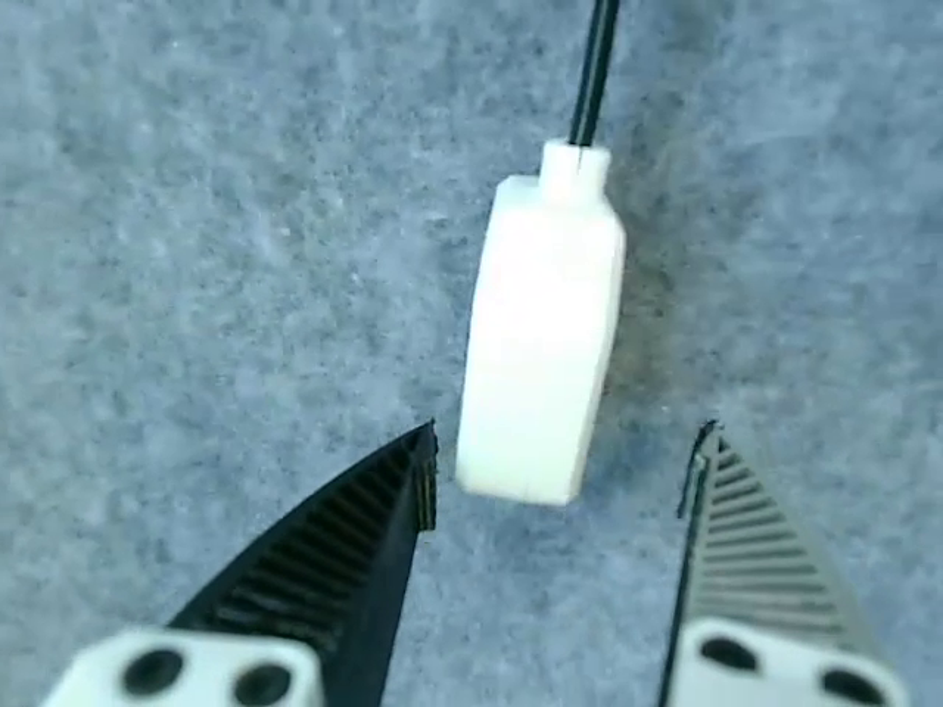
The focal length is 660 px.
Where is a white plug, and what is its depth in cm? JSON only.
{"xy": [538, 339], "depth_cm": 10.2}
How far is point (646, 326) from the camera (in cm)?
12.5
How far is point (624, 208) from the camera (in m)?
0.116
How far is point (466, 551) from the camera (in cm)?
15.2
